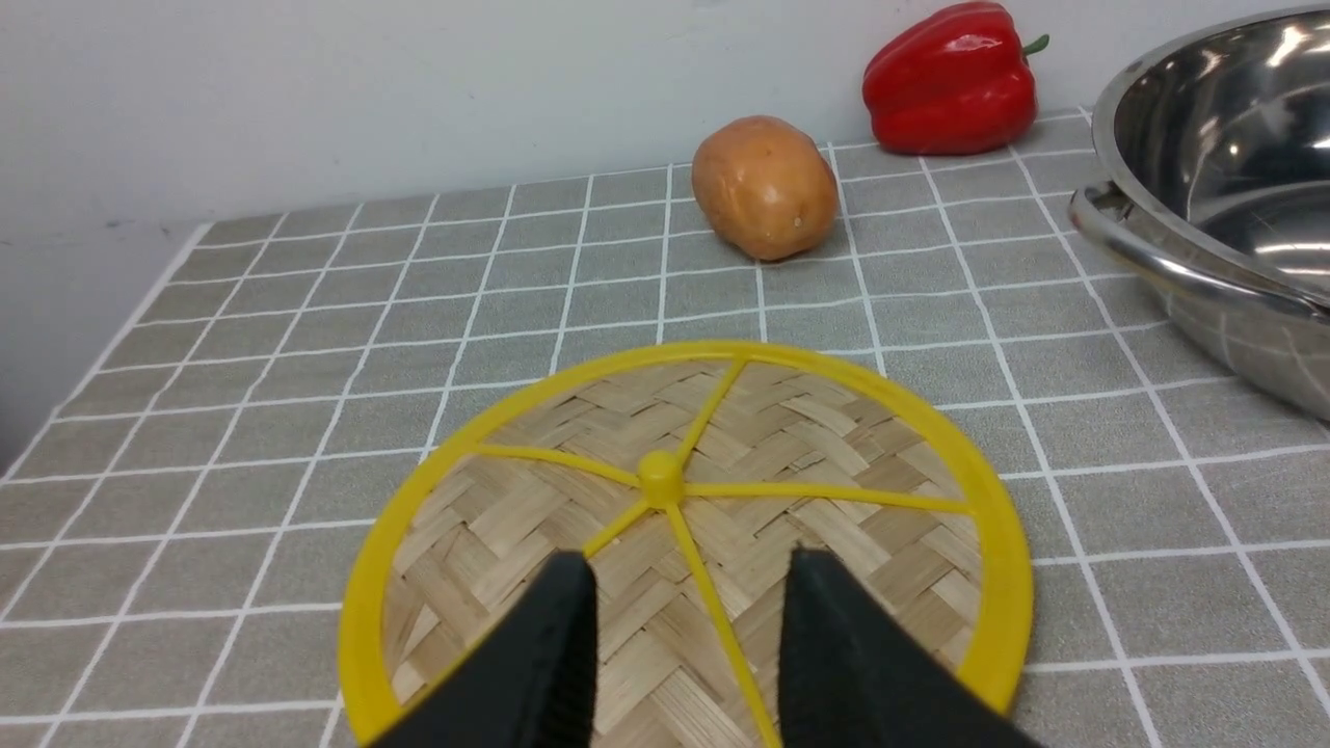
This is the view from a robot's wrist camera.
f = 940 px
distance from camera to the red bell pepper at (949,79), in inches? 19.0
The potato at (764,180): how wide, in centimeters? 6.0
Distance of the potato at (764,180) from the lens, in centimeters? 42.5
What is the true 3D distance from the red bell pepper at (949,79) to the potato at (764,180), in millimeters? 131
